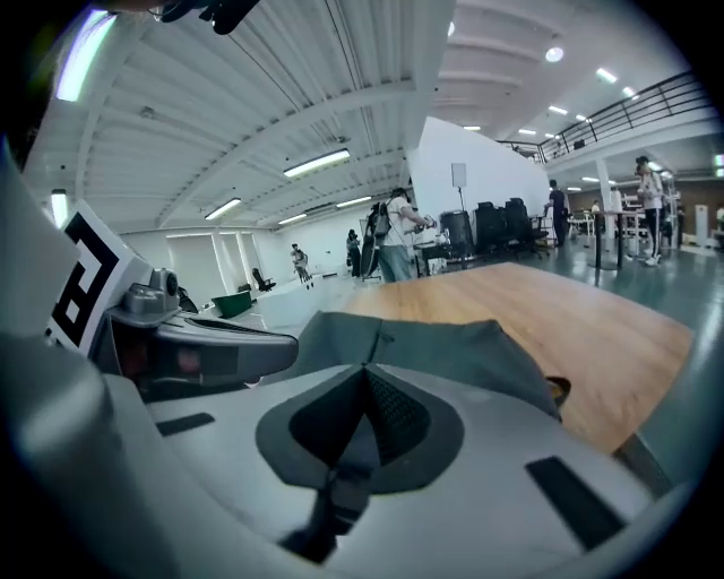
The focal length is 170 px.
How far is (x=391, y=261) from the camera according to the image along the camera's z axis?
5.761 feet

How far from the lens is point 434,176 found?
9.993 ft

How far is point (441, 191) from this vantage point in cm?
310.8

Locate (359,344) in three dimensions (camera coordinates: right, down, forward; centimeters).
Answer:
(-1.1, 12.0, 32.0)

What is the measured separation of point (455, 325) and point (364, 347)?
188 millimetres

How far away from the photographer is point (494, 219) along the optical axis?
9.240 feet

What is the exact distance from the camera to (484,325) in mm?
283

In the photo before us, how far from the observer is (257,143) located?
1.700 meters

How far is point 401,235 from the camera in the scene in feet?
5.716

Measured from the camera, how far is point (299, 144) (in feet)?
7.493

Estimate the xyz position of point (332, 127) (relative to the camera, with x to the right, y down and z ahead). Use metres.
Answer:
(-0.504, -2.384, 2.055)

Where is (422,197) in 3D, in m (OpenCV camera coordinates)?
(1.151, -1.703, 3.109)

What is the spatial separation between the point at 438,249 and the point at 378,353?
1.779 meters

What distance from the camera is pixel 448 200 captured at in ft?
10.314

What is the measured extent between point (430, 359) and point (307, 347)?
22.5 centimetres

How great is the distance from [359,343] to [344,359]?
4.2cm
